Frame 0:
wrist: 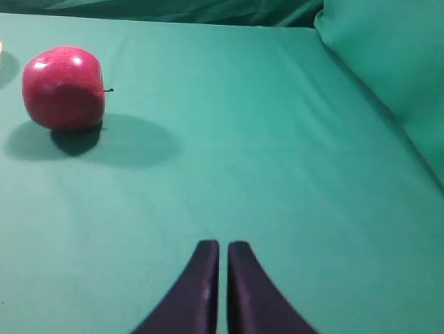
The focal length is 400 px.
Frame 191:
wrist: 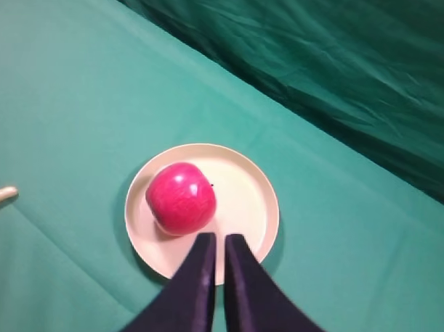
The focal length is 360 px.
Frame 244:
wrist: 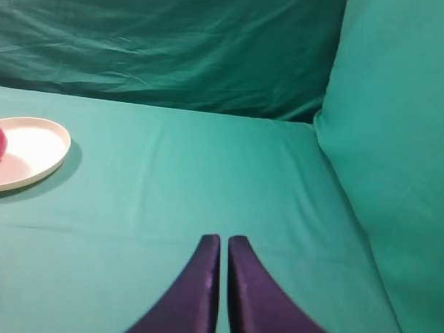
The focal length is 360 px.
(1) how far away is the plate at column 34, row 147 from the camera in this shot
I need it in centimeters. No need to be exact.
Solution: That's 60cm.
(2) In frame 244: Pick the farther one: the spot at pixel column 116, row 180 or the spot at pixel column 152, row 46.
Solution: The spot at pixel column 152, row 46 is further.
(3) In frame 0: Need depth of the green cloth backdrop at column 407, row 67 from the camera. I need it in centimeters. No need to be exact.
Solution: It's roughly 39cm from the lens.
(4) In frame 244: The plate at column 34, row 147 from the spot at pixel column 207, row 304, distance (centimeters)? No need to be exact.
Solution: Roughly 60cm.
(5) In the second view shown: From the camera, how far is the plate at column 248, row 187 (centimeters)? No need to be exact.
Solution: Estimated at 47cm.
